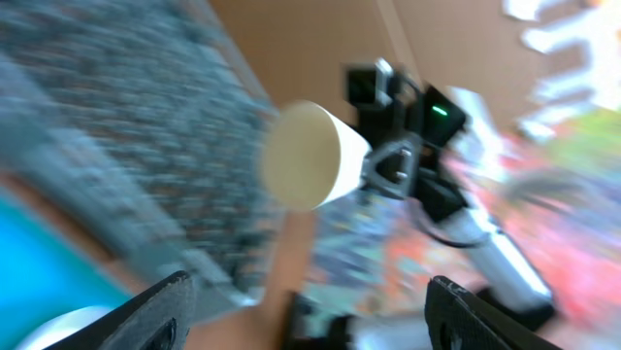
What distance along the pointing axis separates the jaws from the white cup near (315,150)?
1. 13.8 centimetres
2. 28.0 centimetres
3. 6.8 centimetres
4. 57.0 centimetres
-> 1
